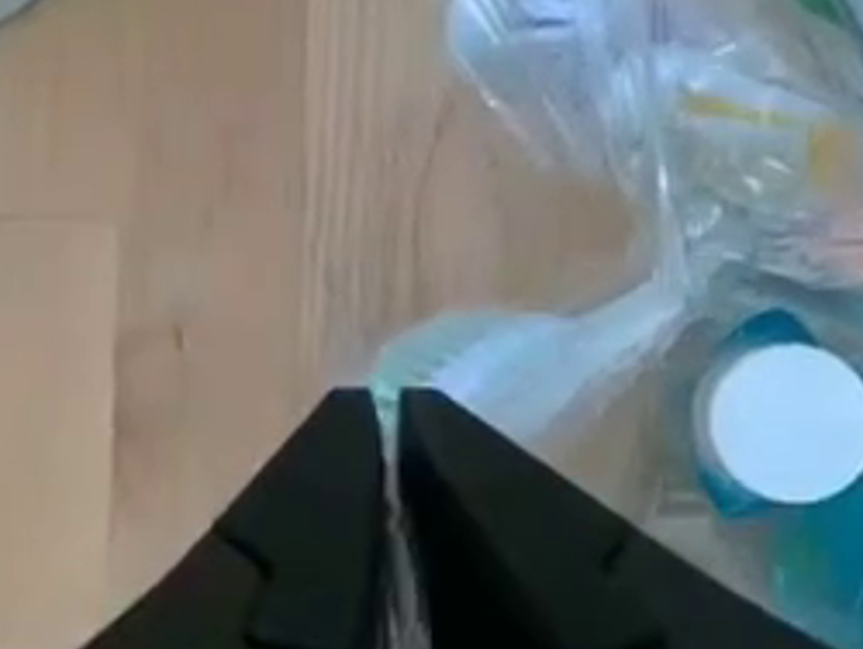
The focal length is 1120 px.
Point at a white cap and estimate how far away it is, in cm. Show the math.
Location: (785, 398)
Edge pixels: (787, 346), (787, 502)
Span in the image = 502 − 346 = 156 px
Physical span ≈ 2.2 cm
Distance = focal length × physical span / span in the image = 1120 × 2.2 / 156 = 15.8 cm
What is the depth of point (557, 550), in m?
0.072
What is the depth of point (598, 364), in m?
0.253
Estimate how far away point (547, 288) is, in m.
0.258
